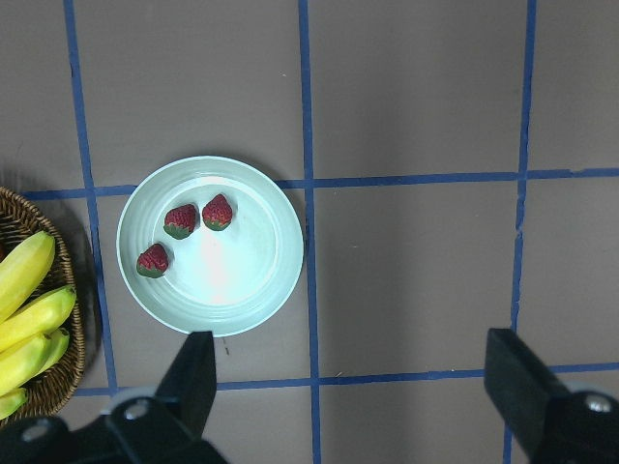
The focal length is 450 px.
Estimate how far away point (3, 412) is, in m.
0.476
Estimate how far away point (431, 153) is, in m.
0.499
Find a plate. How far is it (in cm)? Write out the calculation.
Location: (255, 262)
Edge pixels: (117, 234), (302, 258)
Apparent span = √((302 − 117)² + (258 − 234)²) = 187 px
Physical span ≈ 19.8 cm
Distance = focal length × physical span / apparent span = 450 × 19.8 / 187 = 47.6 cm
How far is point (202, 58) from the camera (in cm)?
47.3
